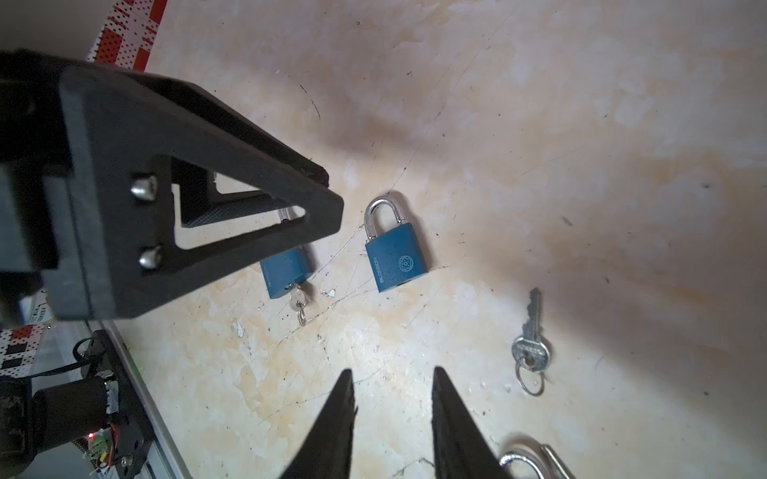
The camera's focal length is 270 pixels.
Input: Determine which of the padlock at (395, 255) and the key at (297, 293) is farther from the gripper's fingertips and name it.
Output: The key
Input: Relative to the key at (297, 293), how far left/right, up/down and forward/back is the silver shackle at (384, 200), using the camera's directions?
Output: 7.3 centimeters to the right, 7.0 centimeters up, 1.9 centimeters back
